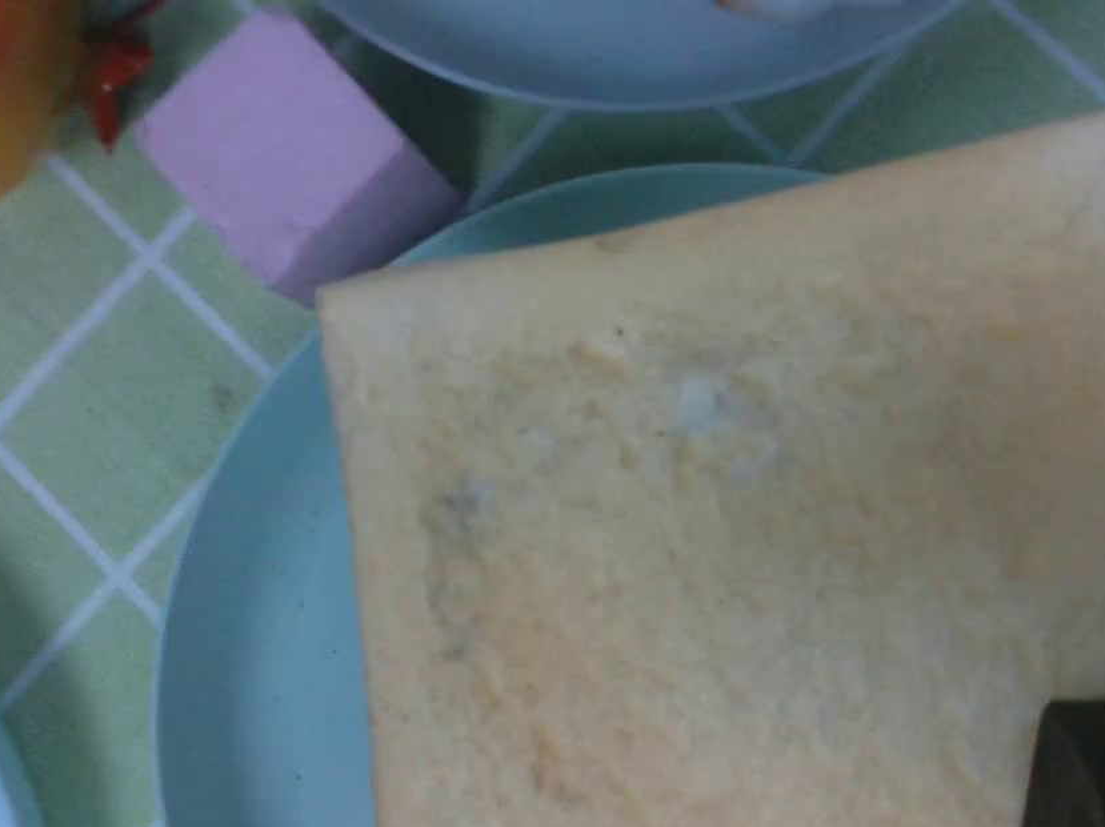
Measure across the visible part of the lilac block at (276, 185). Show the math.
Physical size ≈ 3.4 cm
Edges: (220, 237), (371, 98)
Apparent size = sqrt((371 - 220)^2 + (237 - 98)^2) = 205 px
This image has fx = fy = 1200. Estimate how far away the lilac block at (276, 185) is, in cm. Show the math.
Depth = focal length * physical size / apparent size = 1200 * 3.4 / 205 = 19.9 cm
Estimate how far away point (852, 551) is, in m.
0.114
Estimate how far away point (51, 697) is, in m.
0.237
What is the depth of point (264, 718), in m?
0.230
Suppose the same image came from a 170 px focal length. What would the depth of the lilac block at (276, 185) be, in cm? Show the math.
Depth = focal length * physical size / apparent size = 170 * 3.4 / 205 = 2.8 cm
